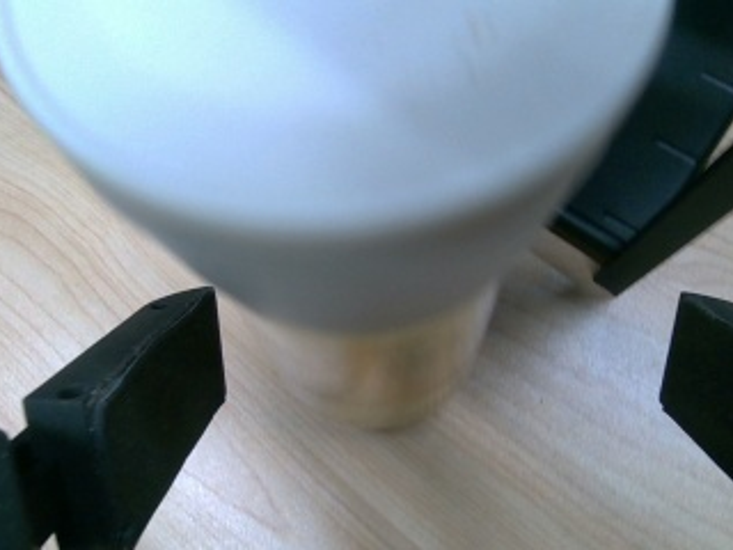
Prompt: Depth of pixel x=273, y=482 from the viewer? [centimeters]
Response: 19.9 centimeters

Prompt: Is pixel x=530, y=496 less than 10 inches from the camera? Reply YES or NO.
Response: YES

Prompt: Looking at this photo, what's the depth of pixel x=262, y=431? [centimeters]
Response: 20.5 centimeters

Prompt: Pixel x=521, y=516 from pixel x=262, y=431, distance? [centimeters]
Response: 10.8 centimeters

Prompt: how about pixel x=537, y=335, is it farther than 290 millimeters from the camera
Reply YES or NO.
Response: NO

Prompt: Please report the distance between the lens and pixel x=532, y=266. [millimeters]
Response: 225 millimeters

